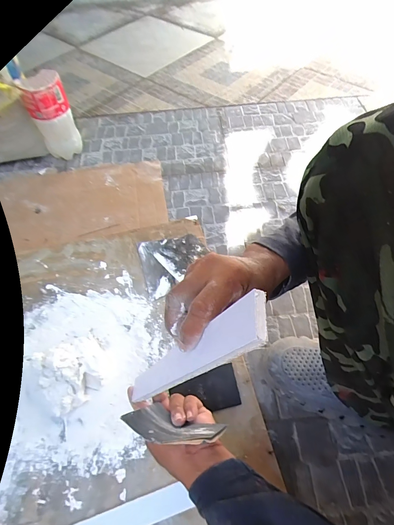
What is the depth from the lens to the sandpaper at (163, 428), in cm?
36.0
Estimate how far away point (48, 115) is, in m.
0.720
